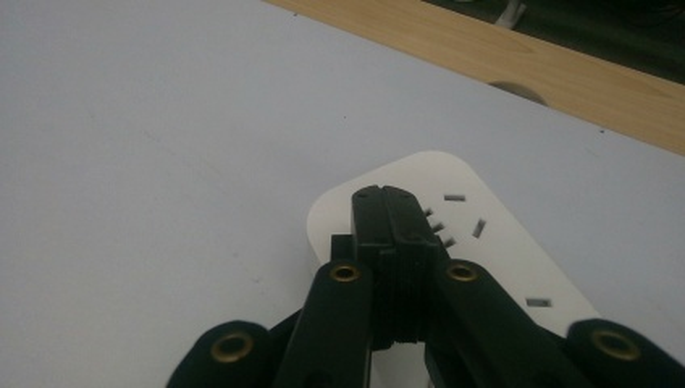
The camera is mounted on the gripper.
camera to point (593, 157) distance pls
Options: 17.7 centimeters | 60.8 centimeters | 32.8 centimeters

17.7 centimeters

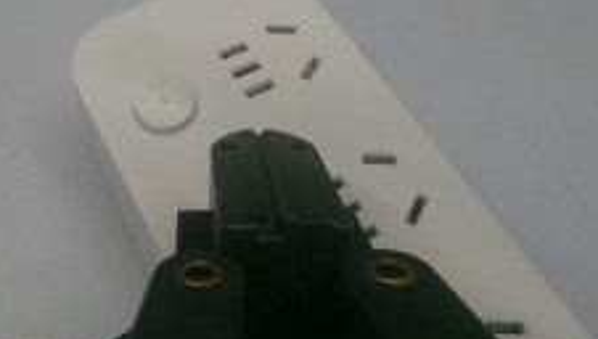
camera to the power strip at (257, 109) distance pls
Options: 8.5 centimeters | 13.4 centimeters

13.4 centimeters

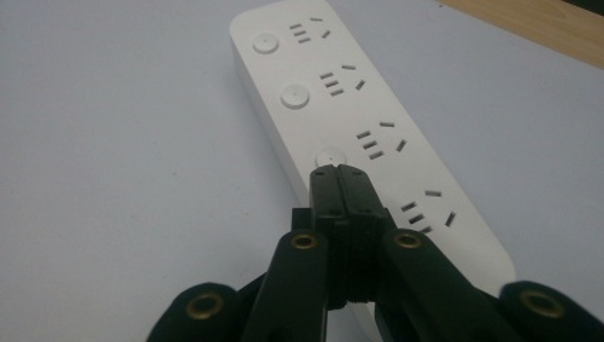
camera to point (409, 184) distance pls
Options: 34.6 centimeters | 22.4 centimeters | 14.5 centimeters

14.5 centimeters

